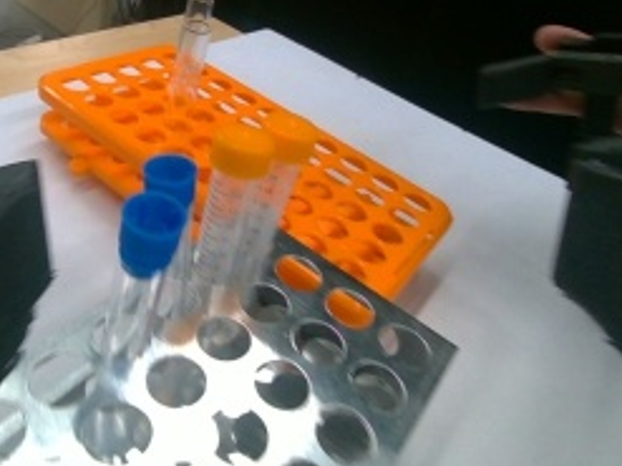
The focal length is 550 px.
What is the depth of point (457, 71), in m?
1.113
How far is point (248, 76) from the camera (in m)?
0.518
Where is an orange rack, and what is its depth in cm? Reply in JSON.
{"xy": [371, 222], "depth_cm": 29.5}
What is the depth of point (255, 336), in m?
0.184
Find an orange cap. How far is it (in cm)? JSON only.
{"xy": [293, 132], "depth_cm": 19.2}
